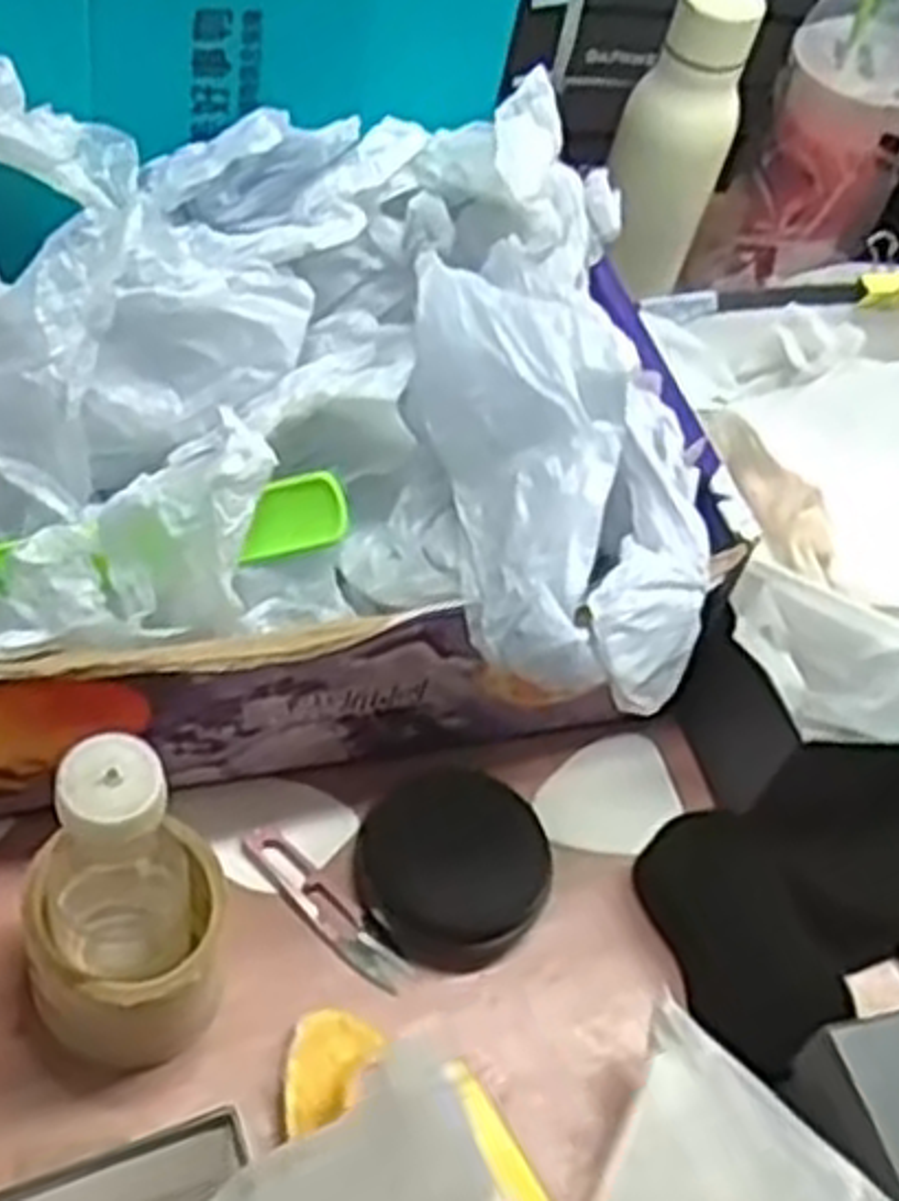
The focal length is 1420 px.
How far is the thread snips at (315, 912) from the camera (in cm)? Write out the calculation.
Endpoints: (251, 833), (399, 991)
Physical size: about 10.6 cm
Size in pixels = sqrt((399 - 251)^2 + (991 - 833)^2) = 216 px
Depth = focal length * physical size / size in pixels = 1420 * 10.6 / 216 = 69.7 cm
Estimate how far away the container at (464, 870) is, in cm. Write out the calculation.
Endpoints: (452, 767), (452, 973)
Physical size: about 10.0 cm
Size in pixels = 973 - 767 = 206 px
Depth = focal length * physical size / size in pixels = 1420 * 10.0 / 206 = 68.9 cm
